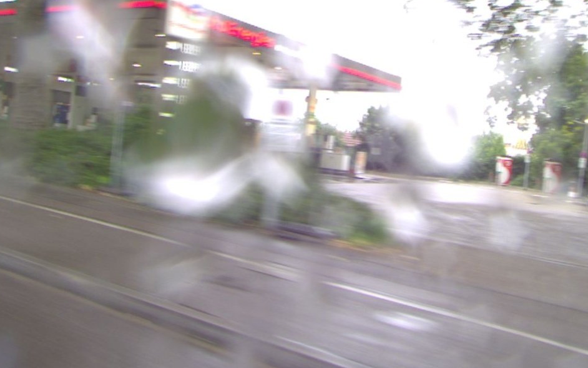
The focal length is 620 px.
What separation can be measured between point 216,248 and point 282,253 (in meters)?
0.86

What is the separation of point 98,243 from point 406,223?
337 inches

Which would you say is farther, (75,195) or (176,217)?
(75,195)

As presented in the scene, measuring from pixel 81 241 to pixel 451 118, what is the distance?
183 feet

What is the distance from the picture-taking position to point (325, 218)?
10.3 meters

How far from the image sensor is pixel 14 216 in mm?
9325

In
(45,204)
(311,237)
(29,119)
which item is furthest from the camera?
(29,119)

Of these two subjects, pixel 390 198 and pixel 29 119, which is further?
pixel 390 198

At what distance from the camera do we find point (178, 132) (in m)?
13.4

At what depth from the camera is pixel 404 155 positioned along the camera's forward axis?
47861 mm

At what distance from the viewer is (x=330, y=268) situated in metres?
7.70

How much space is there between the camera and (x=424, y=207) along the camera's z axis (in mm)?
19792

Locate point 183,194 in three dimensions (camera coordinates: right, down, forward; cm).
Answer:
(-194, 17, 1124)

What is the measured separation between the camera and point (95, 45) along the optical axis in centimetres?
3033

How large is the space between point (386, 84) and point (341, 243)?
24.1 meters

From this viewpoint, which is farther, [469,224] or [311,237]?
[469,224]

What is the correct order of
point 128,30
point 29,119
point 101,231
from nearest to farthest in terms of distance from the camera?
point 101,231
point 29,119
point 128,30

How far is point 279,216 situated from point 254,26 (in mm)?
15546

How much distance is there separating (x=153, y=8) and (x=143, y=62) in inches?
611

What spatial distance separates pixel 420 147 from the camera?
48147 millimetres

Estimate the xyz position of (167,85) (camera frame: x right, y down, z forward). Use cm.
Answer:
(-257, -195, 1299)

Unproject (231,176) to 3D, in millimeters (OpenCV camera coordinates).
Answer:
(-1420, -174, 14449)

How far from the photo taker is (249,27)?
24056 mm
